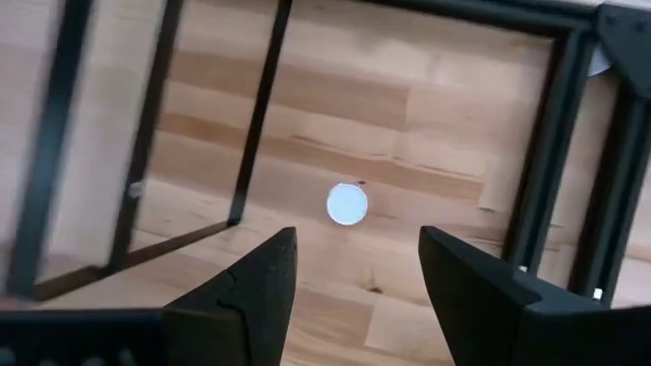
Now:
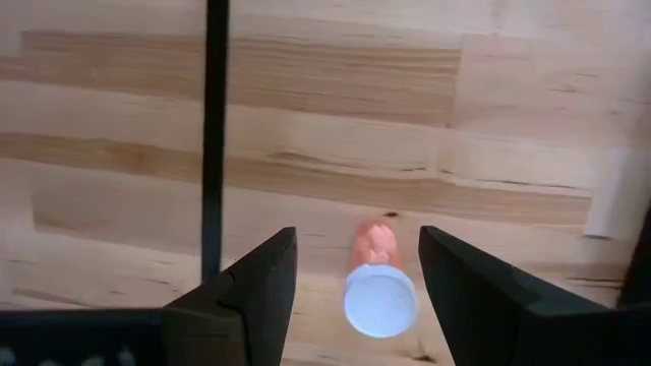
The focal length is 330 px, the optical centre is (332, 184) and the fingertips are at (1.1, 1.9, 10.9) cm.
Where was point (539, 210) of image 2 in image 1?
[452, 189]
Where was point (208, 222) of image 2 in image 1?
[242, 177]
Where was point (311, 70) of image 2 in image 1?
[322, 88]
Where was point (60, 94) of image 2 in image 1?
[168, 84]
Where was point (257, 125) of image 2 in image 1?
[285, 117]
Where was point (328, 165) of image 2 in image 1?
[325, 146]
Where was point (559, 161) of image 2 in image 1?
[464, 158]
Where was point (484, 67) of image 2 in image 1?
[422, 99]
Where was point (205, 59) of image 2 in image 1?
[262, 75]
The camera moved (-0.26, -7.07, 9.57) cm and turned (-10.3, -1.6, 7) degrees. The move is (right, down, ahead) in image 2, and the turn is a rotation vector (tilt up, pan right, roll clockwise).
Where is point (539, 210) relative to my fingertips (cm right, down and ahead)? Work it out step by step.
In image 1: (452, 189)
Lens distortion: small
Corrected for the turn = (452, 189) rotated by (10.3, 1.6, -7) degrees = (461, 113)
Parallax in y = 113 - 210 = -97 px
Pixels from centre = 113 - 184 = -71 px
Depth = (focal length * move down - pixels from centre * move ahead) / parallax = (330 * (-7.07) - (-71) * 9.57) / (-97) = (-2333.1 - (-679.47)) / (-97) = -1653.63 / (-97) = 17.0 cm
Right of the camera = (x - centre x) * depth / focal length = (539 - 332) * 17.0 / 330 = 10.7 cm
Down from the camera = (y - centre y) * depth / focal length = (210 - 184) * 17.0 / 330 = 1.3 cm
Offset = (right, down, depth) - fingertips = (10.7, 1.3, 17.0) - (1.1, 1.9, 10.9) = (9.6, -0.6, 6.1) cm
Is that point where the fingertips would close? no
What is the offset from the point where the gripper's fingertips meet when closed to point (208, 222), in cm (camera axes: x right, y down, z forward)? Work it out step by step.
In image 1: (242, 177)
Lens distortion: small
Corrected for the turn = (242, 177) rotated by (10.3, 1.6, -7) degrees = (247, 128)
Parallax in y = 128 - 222 = -94 px
Pixels from centre = 128 - 184 = -56 px
Depth = (focal length * move down - pixels from centre * move ahead) / parallax = (330 * (-7.07) - (-56) * 9.57) / (-94) = (-2333.1 - (-535.92)) / (-94) = -1797.18 / (-94) = 19.1 cm
Right of the camera = (x - centre x) * depth / focal length = (208 - 332) * 19.1 / 330 = -7.2 cm
Down from the camera = (y - centre y) * depth / focal length = (222 - 184) * 19.1 / 330 = 2.2 cm
Offset = (right, down, depth) - fingertips = (-7.2, 2.2, 19.1) - (1.1, 1.9, 10.9) = (-8.3, 0.3, 8.2) cm
Is that point where the fingertips would close? no
